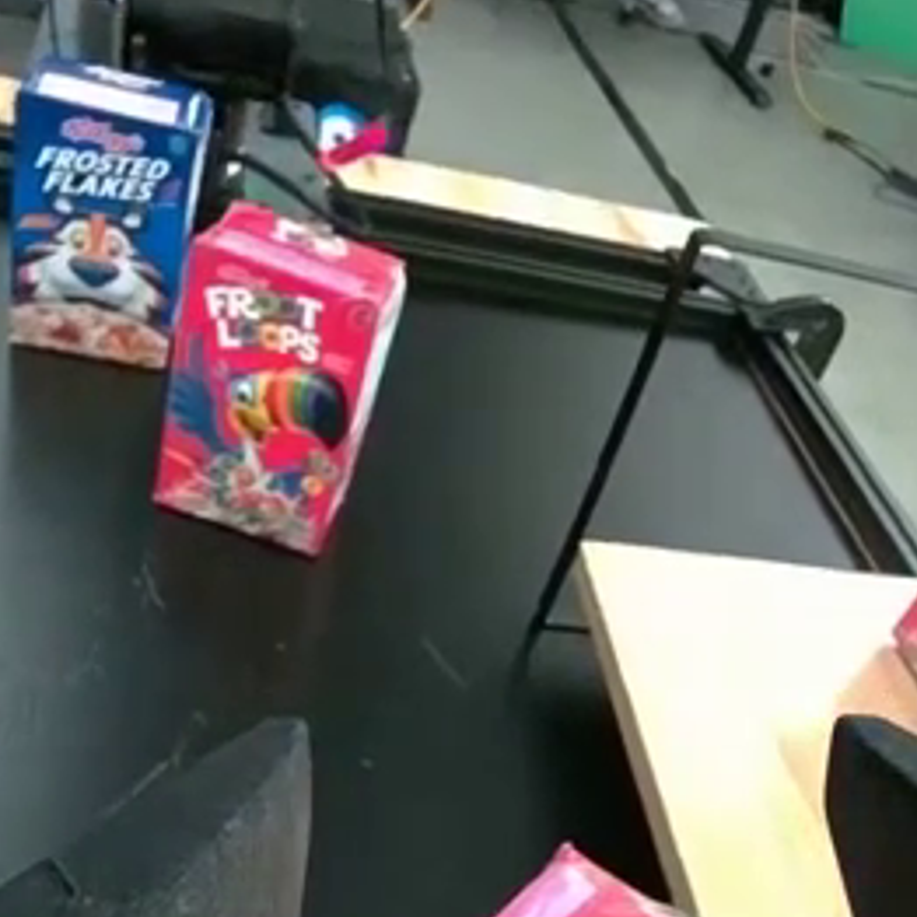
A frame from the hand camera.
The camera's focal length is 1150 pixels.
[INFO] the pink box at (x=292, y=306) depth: 41.4 cm
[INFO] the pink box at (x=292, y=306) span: 12.6 cm
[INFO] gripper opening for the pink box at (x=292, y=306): 7.9 cm
